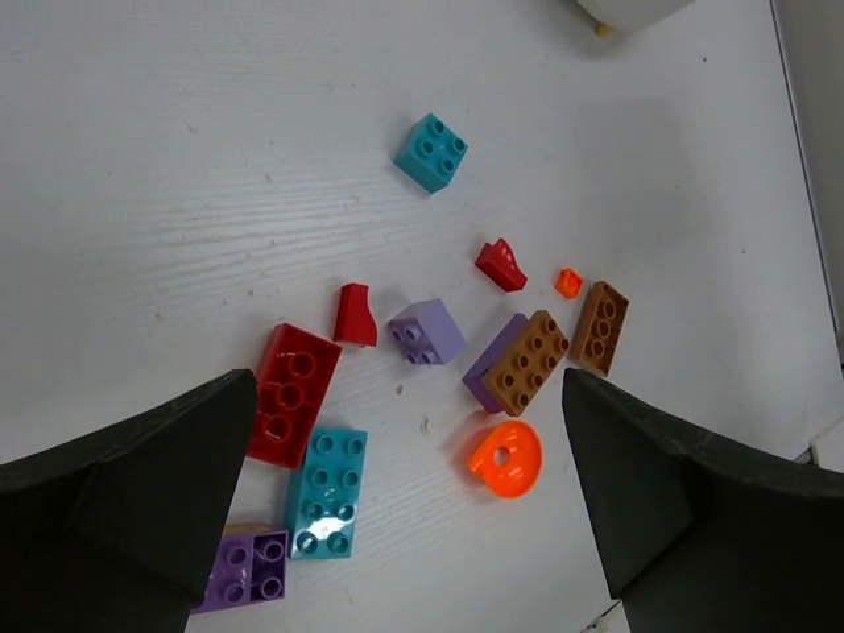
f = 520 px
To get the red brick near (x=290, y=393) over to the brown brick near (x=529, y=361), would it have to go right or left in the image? Right
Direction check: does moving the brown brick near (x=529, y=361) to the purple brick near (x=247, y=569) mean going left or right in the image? Left
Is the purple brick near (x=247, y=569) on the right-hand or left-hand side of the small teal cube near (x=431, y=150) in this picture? Left
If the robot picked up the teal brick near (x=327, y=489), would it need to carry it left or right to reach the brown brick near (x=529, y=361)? Right
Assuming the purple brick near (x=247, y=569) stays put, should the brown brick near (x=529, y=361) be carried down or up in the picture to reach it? Down
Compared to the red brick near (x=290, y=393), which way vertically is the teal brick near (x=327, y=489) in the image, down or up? Down
